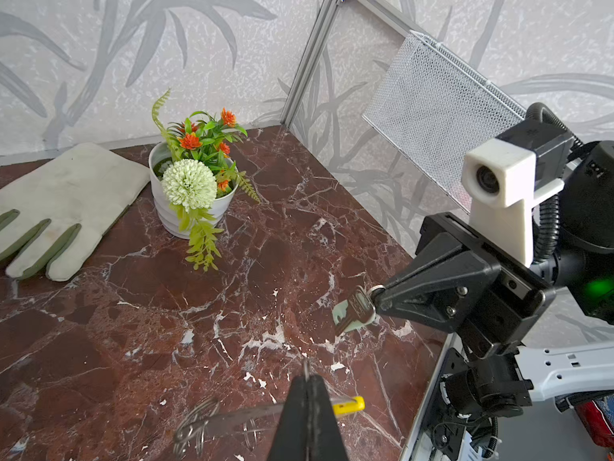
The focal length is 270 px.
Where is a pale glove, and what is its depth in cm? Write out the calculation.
Position in the image: (50, 215)
Endpoints: (13, 181), (87, 257)
Size in the image = √((87 − 13)² + (257 − 181)²) = 106 px
Physical size ≈ 15.3 cm
Distance from the camera = focal length × physical size / size in the image = 270 × 15.3 / 106 = 39.0 cm
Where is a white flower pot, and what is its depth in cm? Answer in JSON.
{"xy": [159, 153], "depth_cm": 41.2}
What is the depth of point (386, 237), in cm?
74.3
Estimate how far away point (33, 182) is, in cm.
39.8
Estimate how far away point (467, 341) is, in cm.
21.3
